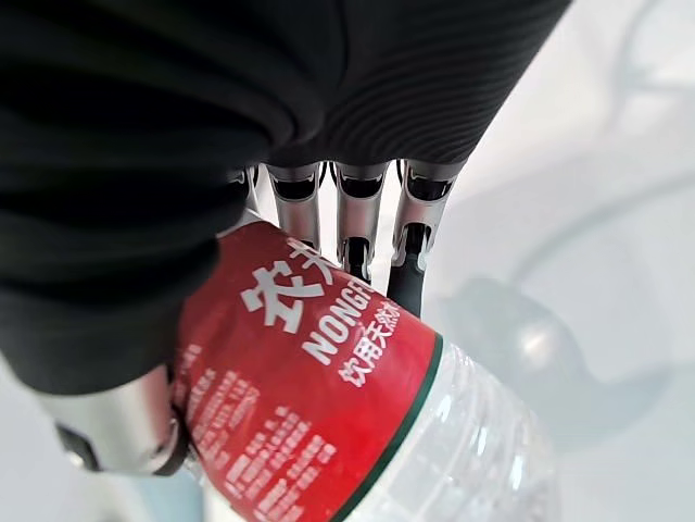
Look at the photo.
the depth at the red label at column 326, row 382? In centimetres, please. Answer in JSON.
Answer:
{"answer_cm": 7.8}
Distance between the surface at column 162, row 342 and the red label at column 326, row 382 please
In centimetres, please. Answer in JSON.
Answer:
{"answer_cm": 3.7}
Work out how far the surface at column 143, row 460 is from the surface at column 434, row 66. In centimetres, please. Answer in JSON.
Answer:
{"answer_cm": 10.2}
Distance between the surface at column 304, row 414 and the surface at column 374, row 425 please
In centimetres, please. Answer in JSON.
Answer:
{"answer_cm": 1.6}
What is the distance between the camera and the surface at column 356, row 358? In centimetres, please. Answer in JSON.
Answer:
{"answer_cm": 8.1}
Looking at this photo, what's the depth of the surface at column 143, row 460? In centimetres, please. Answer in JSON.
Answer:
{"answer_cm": 7.6}
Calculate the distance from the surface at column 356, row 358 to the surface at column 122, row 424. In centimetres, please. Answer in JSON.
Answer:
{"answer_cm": 5.4}
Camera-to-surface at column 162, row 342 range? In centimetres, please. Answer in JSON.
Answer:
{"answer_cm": 6.6}
